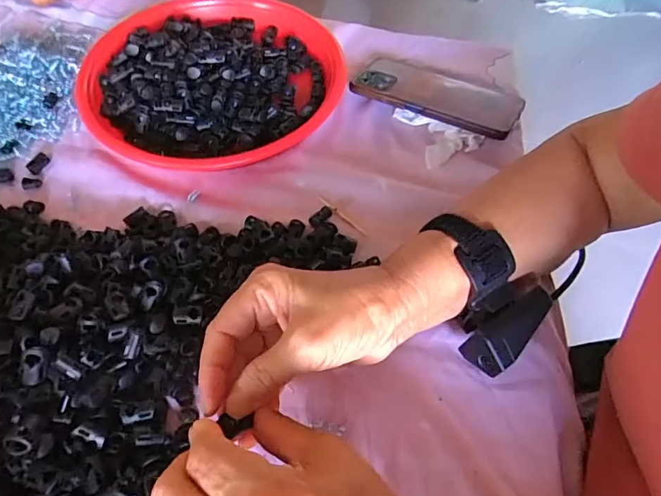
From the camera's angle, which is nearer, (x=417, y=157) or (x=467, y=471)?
(x=467, y=471)

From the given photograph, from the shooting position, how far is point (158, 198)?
0.38 meters

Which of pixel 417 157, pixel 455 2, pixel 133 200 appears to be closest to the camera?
pixel 133 200

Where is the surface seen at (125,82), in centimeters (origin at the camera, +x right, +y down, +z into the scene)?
(-19.6, -15.8, 42.5)

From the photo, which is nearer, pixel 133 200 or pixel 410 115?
pixel 133 200

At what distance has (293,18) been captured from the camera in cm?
49.4

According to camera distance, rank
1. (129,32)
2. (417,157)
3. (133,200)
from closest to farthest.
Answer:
(133,200), (417,157), (129,32)

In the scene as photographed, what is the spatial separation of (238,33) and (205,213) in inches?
8.86

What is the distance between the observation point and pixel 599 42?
56.79 inches

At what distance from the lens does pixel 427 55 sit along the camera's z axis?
505 millimetres

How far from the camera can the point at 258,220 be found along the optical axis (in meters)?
0.37

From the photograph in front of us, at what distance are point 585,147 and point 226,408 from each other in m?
0.31

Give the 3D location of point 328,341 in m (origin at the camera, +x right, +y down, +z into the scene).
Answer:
(-0.001, 0.049, 0.237)

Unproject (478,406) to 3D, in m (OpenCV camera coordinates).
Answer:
(0.100, 0.107, 0.307)

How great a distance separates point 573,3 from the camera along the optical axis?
1.39 metres

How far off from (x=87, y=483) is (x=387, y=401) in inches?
7.24

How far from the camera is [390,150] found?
0.42 meters

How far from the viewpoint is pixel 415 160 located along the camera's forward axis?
42.0 cm

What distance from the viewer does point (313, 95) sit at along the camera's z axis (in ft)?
1.44

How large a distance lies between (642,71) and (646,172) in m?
1.49

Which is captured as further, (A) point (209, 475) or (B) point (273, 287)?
(B) point (273, 287)

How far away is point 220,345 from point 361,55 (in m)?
0.38

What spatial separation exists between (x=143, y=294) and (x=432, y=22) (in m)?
1.58
